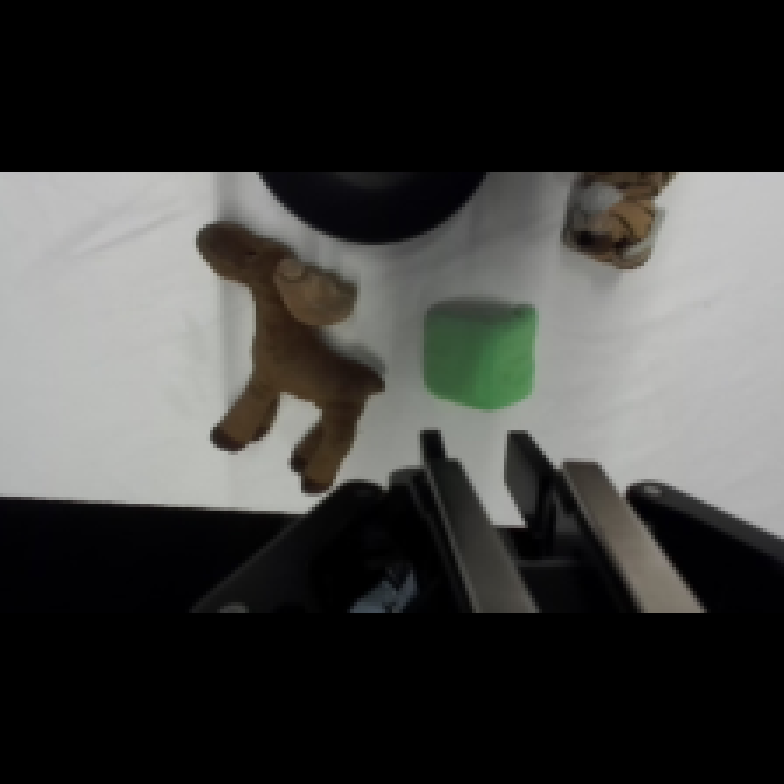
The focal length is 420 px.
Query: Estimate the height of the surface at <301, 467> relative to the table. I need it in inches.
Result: 1 in
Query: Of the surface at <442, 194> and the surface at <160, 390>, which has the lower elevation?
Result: The surface at <160, 390>
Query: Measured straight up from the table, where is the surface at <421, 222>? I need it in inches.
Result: 2 in
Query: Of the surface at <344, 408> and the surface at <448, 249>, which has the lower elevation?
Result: The surface at <448, 249>
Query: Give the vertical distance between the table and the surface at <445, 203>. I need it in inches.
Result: 2 in
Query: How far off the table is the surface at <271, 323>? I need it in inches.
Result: 2 in
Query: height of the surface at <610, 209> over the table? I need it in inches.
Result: 2 in
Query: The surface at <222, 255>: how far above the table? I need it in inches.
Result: 2 in
